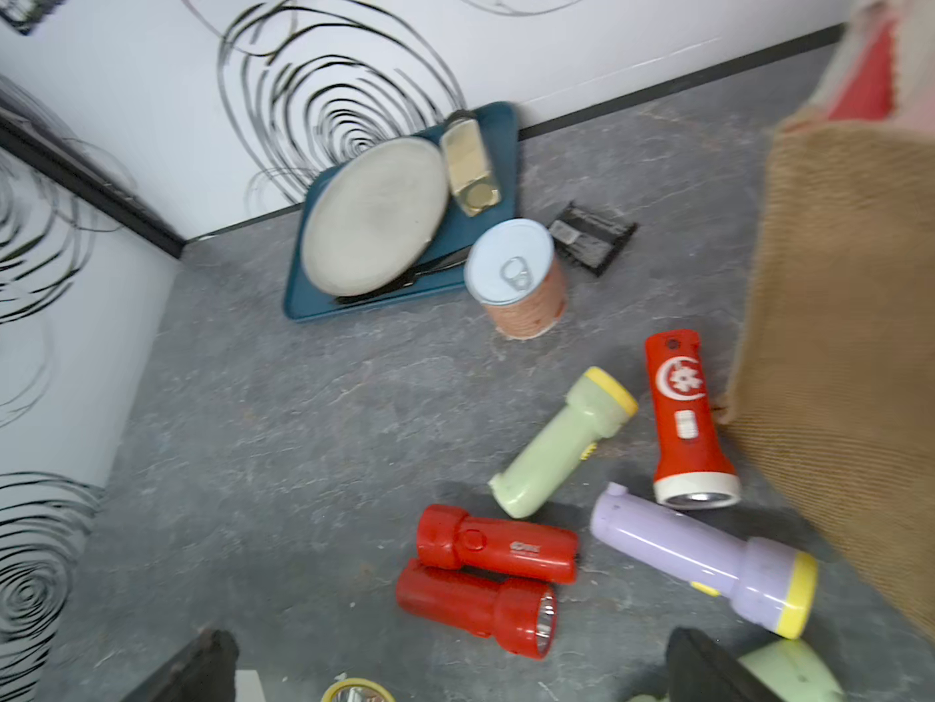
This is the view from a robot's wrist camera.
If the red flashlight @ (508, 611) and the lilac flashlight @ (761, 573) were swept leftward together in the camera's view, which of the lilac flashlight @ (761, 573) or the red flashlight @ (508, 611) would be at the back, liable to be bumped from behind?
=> the lilac flashlight
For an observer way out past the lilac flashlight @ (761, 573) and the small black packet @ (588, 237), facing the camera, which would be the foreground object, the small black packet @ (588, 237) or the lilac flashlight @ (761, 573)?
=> the small black packet
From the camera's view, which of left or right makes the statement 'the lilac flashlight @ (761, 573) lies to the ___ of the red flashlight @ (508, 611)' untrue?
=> left
